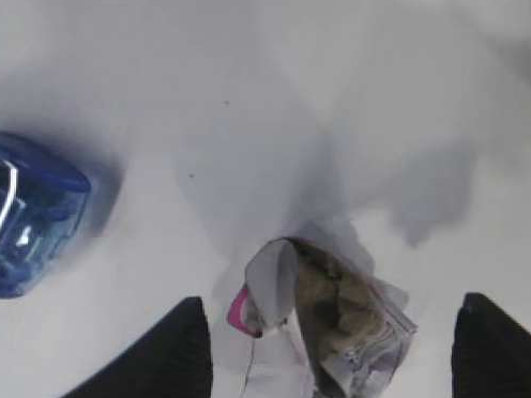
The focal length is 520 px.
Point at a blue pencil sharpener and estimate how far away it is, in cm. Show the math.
Location: (39, 190)
Edge pixels: (40, 146), (40, 278)
Size in pixels = 278 - 146 = 132 px
Actual size ≈ 3.4 cm
Depth = focal length · actual size / size in pixels = 520 · 3.4 / 132 = 13.4 cm
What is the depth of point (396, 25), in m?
0.146
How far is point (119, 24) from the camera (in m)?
0.138
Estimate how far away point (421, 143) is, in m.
0.152
